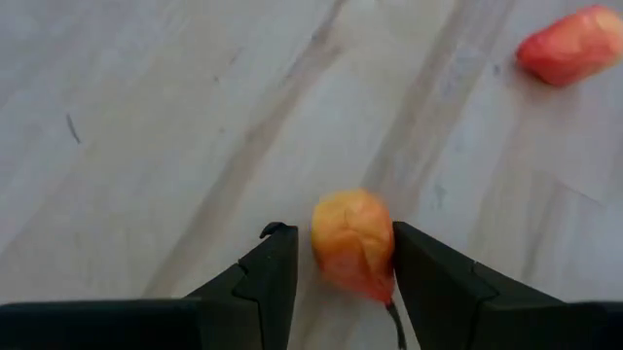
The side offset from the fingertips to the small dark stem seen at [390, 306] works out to 17 mm right.
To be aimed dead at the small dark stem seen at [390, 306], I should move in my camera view down.
